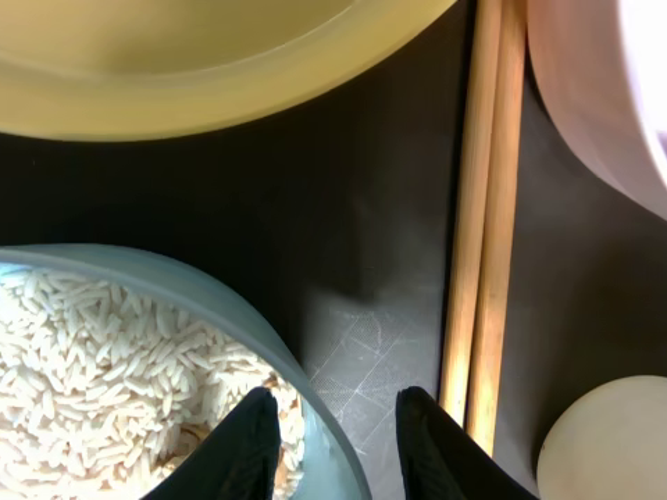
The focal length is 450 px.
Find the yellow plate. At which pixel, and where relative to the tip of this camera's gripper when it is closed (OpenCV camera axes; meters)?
(164, 70), offset (-0.035, -0.072, 0.000)

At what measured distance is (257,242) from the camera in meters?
0.111

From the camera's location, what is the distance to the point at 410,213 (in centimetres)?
11.4

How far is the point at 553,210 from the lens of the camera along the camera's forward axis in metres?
0.118

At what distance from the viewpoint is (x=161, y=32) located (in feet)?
0.309

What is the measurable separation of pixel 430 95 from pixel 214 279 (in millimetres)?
68

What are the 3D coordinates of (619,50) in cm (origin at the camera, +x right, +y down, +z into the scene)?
(4.2, -2.9, 6.6)

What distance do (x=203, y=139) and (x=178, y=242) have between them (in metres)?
0.025

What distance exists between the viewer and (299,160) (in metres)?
0.107

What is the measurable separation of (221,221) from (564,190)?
0.088 metres

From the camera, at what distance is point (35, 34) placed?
91mm

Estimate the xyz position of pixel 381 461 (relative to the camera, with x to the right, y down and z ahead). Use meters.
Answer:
(0.014, 0.063, 0.133)

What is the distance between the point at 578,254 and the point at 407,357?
0.178 feet

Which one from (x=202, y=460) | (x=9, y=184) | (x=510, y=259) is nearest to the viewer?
(x=202, y=460)

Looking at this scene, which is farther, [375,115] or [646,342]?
[646,342]

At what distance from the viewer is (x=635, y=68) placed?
0.064 m

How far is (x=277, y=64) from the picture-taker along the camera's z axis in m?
0.092

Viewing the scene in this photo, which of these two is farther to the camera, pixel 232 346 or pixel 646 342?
pixel 646 342

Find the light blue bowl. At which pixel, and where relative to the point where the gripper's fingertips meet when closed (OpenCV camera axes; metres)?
(164, 271), offset (-0.038, -0.029, 0.009)
